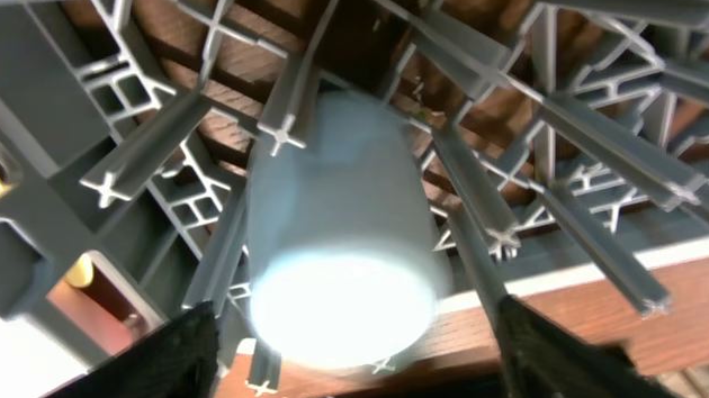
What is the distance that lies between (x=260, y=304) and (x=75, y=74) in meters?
0.14

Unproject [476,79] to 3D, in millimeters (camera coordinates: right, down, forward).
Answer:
(30, -30, 90)

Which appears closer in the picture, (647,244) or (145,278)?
(145,278)

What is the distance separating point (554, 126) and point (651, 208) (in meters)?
0.12

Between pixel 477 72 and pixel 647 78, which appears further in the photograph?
pixel 647 78

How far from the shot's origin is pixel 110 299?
0.794 ft

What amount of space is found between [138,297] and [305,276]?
0.10 meters

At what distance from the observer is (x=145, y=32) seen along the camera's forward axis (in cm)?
15.9

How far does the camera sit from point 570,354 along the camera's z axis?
65 millimetres

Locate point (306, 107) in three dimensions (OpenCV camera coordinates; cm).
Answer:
(-1.5, -2.8, 11.1)

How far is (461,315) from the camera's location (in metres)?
0.28

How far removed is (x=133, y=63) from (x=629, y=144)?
0.646 ft

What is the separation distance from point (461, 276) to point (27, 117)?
0.737ft

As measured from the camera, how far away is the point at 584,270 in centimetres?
21.8

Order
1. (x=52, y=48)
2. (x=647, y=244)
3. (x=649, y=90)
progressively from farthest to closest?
(x=647, y=244), (x=649, y=90), (x=52, y=48)

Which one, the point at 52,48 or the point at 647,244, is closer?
the point at 52,48

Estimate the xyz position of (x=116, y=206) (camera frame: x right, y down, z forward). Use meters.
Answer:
(-0.110, 0.003, 0.165)

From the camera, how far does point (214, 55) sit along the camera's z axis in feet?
0.51

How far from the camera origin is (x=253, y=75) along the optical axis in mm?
171

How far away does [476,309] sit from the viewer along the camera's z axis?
28.0 cm

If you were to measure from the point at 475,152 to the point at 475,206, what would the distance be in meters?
0.07

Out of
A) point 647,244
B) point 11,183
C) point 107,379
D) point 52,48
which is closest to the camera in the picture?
point 107,379

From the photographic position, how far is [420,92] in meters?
0.18
